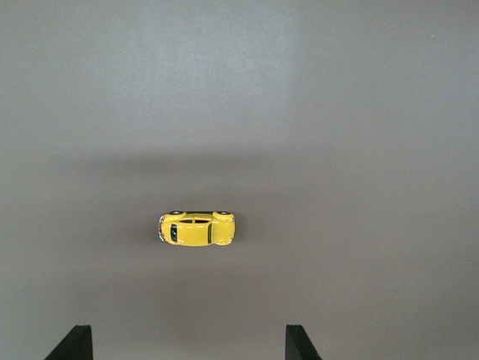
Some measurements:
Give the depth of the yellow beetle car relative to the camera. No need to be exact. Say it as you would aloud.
eighteen inches

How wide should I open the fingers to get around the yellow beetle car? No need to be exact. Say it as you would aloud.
two inches

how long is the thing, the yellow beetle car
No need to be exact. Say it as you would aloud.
four inches

